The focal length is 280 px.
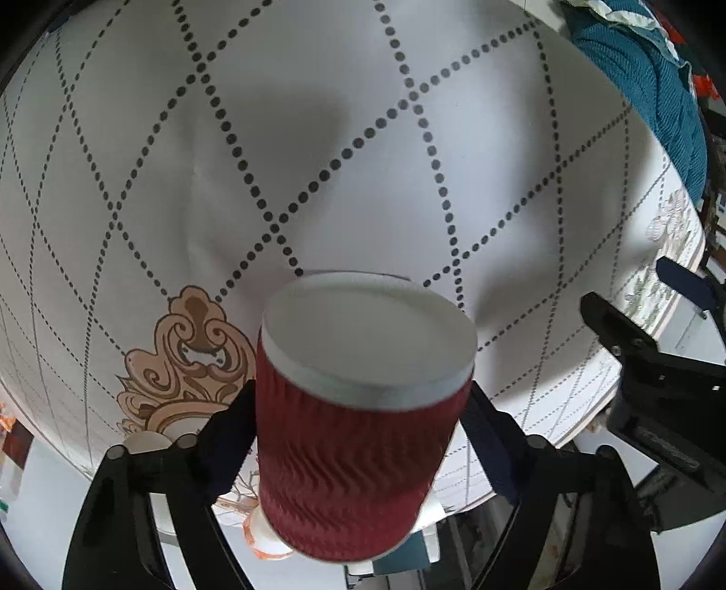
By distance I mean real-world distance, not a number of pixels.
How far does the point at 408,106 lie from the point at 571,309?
5.61 inches

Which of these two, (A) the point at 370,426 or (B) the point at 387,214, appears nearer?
(A) the point at 370,426

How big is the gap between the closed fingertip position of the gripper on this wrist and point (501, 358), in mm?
81

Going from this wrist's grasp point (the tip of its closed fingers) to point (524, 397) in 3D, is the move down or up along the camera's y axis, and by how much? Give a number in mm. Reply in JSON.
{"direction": "down", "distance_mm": 33}

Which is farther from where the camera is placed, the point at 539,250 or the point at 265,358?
the point at 539,250

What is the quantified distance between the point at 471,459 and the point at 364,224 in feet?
0.836

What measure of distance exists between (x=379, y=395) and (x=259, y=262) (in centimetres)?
5.6

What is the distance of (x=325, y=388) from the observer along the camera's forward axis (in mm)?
64

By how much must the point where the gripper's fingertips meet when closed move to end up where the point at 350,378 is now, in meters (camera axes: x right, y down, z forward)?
(-0.004, -0.020, -0.066)

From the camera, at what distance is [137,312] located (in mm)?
87

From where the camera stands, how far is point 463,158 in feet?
0.252

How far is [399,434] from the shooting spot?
0.066 m

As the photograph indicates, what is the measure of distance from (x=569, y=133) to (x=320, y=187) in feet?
0.335

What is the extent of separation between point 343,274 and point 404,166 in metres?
0.041

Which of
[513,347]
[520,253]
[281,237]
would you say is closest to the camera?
[281,237]

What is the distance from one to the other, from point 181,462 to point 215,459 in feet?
0.037

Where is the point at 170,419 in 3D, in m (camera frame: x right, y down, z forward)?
(-0.112, 0.066, 0.127)

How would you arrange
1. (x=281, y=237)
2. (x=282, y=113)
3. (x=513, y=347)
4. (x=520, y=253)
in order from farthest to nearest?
1. (x=513, y=347)
2. (x=520, y=253)
3. (x=281, y=237)
4. (x=282, y=113)

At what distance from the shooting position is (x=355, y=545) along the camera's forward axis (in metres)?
0.075

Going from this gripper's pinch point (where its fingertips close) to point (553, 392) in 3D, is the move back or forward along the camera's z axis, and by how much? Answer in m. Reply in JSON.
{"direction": "forward", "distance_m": 0.062}

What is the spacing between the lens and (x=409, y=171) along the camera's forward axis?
7.7 cm

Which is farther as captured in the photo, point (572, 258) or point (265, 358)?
point (572, 258)

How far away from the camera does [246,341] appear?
104mm

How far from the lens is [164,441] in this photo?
13.9cm

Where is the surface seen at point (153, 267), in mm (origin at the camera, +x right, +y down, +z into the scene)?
(-74, -14, 79)

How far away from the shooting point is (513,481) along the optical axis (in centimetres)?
6.0

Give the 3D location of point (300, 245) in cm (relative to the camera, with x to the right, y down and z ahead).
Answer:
(-1.9, -2.0, 8.6)
